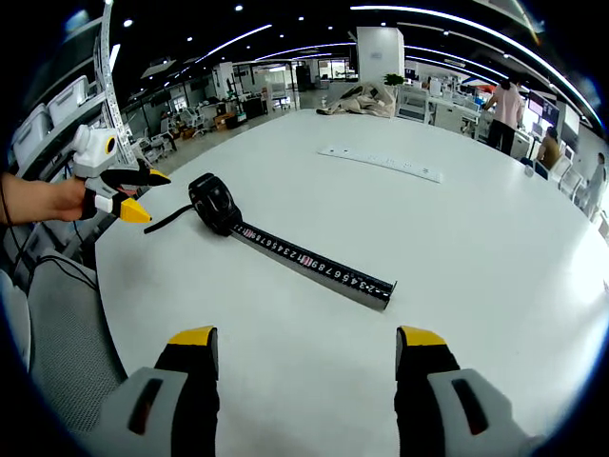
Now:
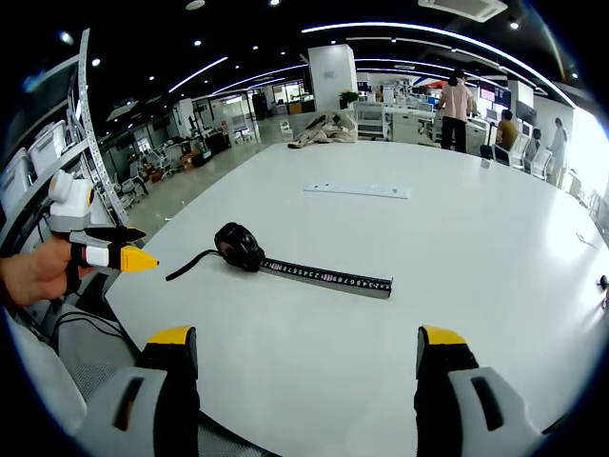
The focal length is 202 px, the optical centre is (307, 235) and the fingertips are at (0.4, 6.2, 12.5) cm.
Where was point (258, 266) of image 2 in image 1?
[230, 229]
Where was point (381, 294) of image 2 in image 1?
[375, 303]
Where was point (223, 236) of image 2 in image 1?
[194, 187]
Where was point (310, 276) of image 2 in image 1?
[285, 254]
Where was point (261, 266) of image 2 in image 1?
[233, 230]
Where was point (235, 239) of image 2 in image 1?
[205, 191]
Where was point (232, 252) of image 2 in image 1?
[202, 208]
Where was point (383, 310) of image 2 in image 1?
[375, 324]
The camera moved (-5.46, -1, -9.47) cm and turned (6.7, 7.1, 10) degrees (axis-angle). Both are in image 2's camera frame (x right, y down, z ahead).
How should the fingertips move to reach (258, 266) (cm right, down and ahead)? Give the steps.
Match in image 1: (230, 229)
Lens distortion: small
Corrected for the turn = (230, 229) rotated by (-6.7, -7.1, -10) degrees = (201, 270)
Shift in x = 201 − 258 = -57 px
Pixels from centre = 201 − 307 = -106 px
Depth = (focal length × move right − pixels from centre × move ahead) ÷ shift = (202 × (-5.46) − (-106) × (-9.47)) ÷ (-57) = (-1102.92 − 1003.82) ÷ (-57) = -2106.74 ÷ (-57) = 37.0 cm
Right of the camera ≈ -9.4 cm
Down from the camera ≈ 5.8 cm
From the fingertips = (right, down, depth) − fingertips = (-9.4, 5.8, 37.0) − (0.4, 6.2, 12.5) = (-9.8, -0.4, 24.5) cm
Between the fingers? no
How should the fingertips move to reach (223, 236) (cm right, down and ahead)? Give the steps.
Match in image 1: (194, 187)
Lens distortion: too large to triangulate
Estimated depth ≈ 33.1 cm
Right of the camera ≈ -14.8 cm
Down from the camera ≈ 0.2 cm
From the fingertips = (right, down, depth) − fingertips = (-14.8, 0.2, 33.1) − (0.4, 6.2, 12.5) = (-15.2, -6.0, 20.6) cm
Between the fingers? no
